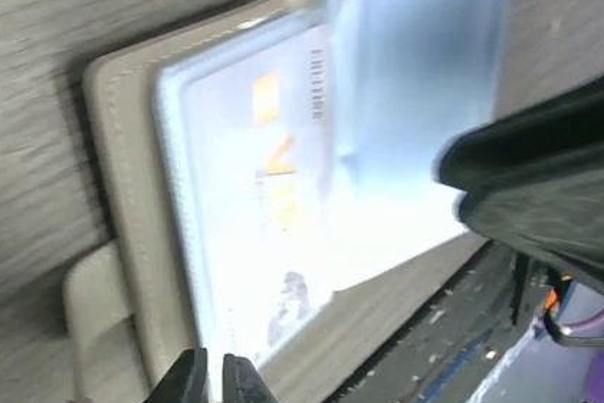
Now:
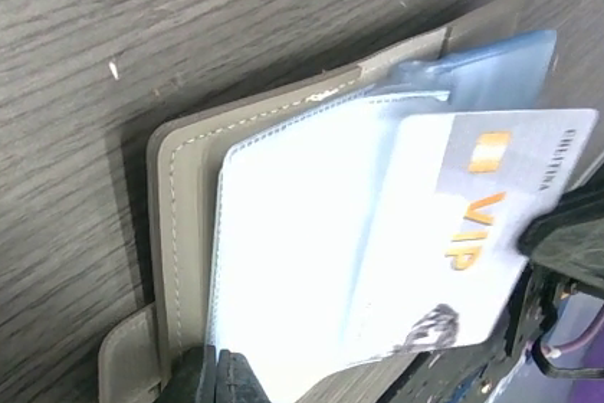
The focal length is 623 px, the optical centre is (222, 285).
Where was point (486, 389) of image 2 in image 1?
[492, 355]
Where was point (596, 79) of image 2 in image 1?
[600, 49]
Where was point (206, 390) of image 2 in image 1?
on the gripper
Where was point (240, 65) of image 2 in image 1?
out of view
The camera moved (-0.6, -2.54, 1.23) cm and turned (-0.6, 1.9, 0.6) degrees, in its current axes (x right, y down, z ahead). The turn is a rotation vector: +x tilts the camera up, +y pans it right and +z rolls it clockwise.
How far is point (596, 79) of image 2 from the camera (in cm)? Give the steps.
In image 1: (600, 49)
Lens distortion: small
Without the rotation = (600, 49) rotated by (0.6, -1.9, -0.6) degrees = (571, 42)
Parallax in y = 42 - 79 = -37 px
Pixels from centre = 42 - 285 = -243 px
Depth = (focal length * move down - pixels from centre * move ahead) / parallax = (623 * (-2.54) - (-243) * 1.23) / (-37) = (-1582.42 - (-298.89)) / (-37) = -1283.53 / (-37) = 34.7 cm
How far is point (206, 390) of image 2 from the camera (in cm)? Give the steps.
In image 1: it moves with the camera, so can't triangulate
Estimated depth ≈ 11.5 cm
